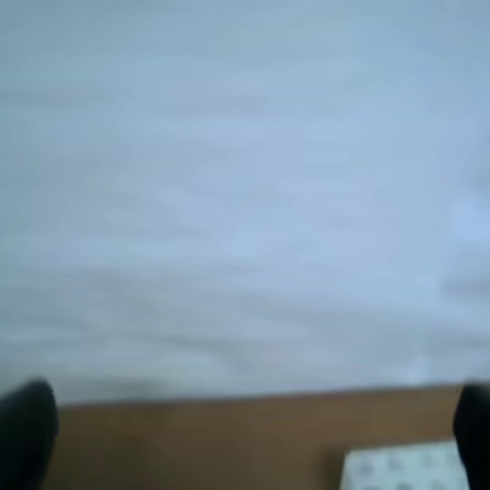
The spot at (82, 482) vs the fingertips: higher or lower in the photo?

lower

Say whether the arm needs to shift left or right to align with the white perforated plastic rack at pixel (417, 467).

right

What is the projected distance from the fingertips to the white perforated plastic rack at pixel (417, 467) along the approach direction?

20.8 cm

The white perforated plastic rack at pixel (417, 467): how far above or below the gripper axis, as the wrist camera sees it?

28.9 cm down

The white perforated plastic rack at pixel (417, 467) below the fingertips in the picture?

yes

